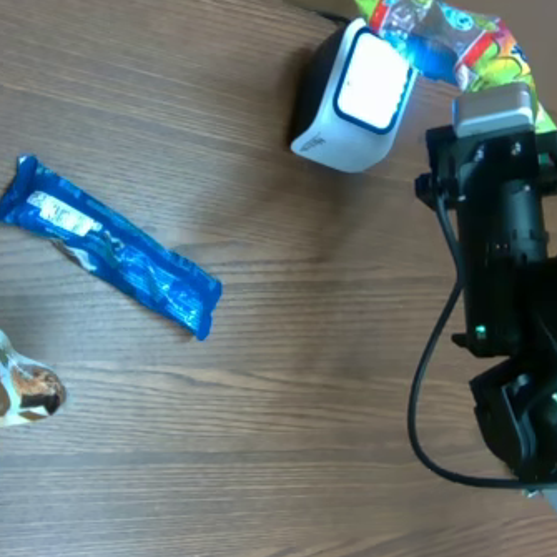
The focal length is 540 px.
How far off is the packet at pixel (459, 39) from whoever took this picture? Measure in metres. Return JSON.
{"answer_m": 0.364}
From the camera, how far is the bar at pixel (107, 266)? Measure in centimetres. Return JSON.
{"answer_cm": 43.2}
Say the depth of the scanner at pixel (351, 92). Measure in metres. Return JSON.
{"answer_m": 0.496}
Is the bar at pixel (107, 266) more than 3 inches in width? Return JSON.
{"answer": false}
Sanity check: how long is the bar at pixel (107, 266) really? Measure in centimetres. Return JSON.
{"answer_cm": 18.8}
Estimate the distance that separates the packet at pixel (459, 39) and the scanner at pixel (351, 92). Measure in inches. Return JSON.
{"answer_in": 5.6}
